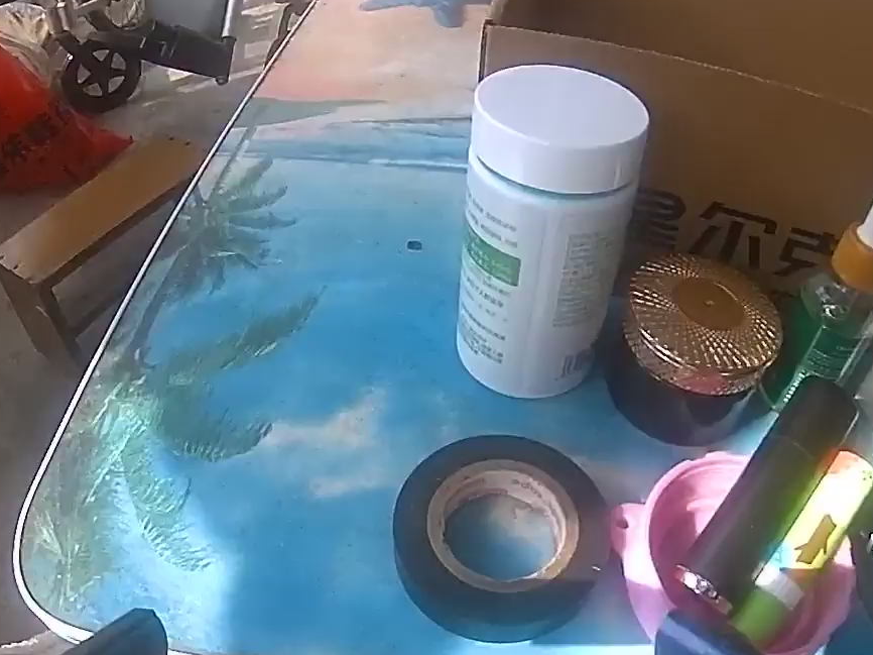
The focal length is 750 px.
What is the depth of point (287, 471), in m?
0.254
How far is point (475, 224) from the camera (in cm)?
22.6
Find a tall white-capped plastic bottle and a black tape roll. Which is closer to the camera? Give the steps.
Tall white-capped plastic bottle: at (545, 237), depth ≈ 21.2 cm
Black tape roll: at (500, 550), depth ≈ 23.3 cm
Comparison: 21.2 < 23.3
Closer to the camera: tall white-capped plastic bottle
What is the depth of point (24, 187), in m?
1.184
